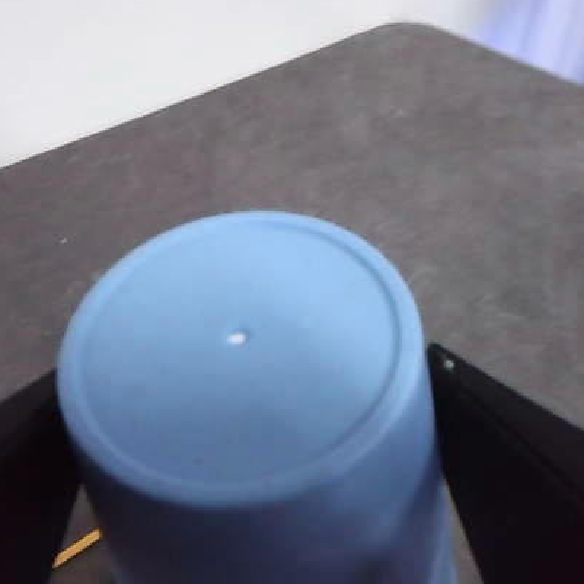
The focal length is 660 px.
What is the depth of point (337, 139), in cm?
67.6
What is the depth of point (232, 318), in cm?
10.3
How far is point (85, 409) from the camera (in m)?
0.10
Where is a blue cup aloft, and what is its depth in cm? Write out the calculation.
Position in the image: (242, 376)
Endpoints: (69, 434), (429, 386)
Size in the image = √((429 − 69)² + (434 − 386)²) = 363 px
True size ≈ 5.2 cm
Distance = focal length × true size ÷ size in the image = 660 × 5.2 ÷ 363 = 9.5 cm
